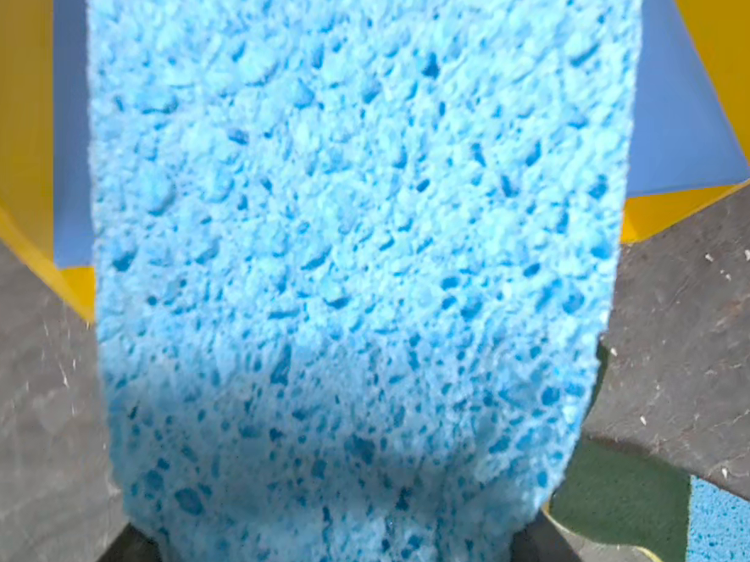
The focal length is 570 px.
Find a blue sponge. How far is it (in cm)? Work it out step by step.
Position in the image: (363, 105)
Edge pixels: (99, 320), (595, 365)
Span in pixels = √((595 - 99)² + (365 - 320)²) = 498 px
Physical span ≈ 7.1 cm
Depth = focal length × physical span / span in pixels = 570 × 7.1 / 498 = 8.1 cm
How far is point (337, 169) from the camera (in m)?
0.08
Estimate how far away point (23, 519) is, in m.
0.39
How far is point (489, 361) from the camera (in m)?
0.08
